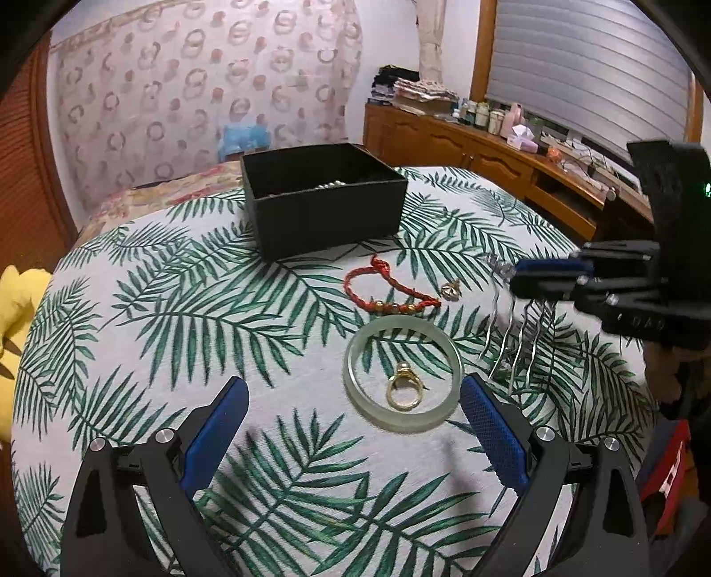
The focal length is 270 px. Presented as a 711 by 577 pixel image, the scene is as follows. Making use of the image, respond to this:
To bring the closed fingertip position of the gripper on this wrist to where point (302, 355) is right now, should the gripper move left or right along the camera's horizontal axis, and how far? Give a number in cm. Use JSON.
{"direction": "left", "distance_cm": 3.0}

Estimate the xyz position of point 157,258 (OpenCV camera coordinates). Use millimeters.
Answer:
(-188, -42, 209)

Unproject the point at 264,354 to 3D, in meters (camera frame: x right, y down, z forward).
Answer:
(-0.054, 0.031, 0.155)

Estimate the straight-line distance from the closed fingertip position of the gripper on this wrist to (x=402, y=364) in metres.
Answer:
0.03

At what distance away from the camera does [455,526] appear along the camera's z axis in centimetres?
9.3

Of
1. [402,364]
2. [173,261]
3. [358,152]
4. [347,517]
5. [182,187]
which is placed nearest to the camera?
[347,517]

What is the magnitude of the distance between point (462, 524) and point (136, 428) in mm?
184

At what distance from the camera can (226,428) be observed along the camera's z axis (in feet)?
0.28

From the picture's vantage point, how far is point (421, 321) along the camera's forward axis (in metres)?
0.17

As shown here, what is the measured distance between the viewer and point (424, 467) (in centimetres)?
11.6

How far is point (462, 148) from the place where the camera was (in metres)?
1.24

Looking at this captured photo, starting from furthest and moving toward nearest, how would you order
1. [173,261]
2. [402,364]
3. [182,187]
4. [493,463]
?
[182,187]
[173,261]
[402,364]
[493,463]

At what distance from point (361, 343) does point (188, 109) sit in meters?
2.07

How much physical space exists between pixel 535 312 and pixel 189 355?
263 millimetres

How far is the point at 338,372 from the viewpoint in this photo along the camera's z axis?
15.1cm

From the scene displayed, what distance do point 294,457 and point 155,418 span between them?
8.5 cm

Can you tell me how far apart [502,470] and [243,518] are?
113 millimetres

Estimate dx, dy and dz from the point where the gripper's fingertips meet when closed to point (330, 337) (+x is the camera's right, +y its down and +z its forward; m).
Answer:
(-0.015, -0.013, 0.037)

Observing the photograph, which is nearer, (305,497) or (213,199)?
(305,497)

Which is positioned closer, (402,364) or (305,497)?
(305,497)

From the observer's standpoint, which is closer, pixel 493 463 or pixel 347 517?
pixel 493 463

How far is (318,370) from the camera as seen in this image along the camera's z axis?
0.15m

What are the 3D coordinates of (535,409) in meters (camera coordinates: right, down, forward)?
(0.115, 0.069, 0.137)

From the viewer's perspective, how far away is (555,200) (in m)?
0.89

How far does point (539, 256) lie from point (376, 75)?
2226mm

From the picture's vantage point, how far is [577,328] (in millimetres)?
187

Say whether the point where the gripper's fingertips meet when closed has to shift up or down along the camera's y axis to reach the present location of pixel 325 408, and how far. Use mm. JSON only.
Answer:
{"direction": "down", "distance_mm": 21}
